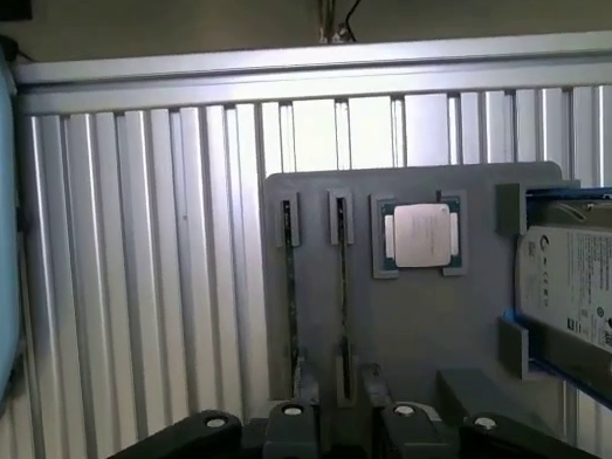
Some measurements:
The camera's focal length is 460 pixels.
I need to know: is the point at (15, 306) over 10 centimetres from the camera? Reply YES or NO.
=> YES
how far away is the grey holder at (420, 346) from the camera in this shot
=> 32.6 centimetres
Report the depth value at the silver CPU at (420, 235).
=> 30.9 centimetres
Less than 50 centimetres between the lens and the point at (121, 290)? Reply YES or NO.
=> YES
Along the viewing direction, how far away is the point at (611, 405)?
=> 22.2 centimetres
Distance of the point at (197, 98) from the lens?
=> 33.2 centimetres
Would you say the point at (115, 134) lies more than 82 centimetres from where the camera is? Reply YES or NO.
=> NO
